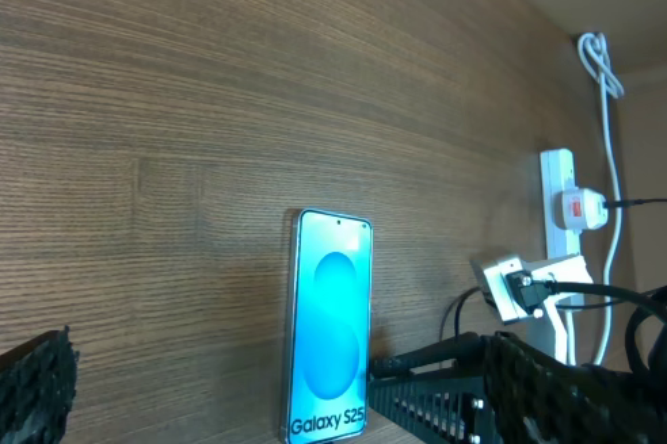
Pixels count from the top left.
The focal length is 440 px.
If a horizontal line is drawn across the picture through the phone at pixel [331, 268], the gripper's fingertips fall below it.
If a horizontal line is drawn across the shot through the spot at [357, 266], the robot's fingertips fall below it.
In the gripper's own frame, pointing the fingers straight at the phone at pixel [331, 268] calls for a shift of 2.9 cm right and 9.6 cm down.
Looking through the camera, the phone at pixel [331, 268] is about 29.1 cm away.
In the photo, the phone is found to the right of the gripper.
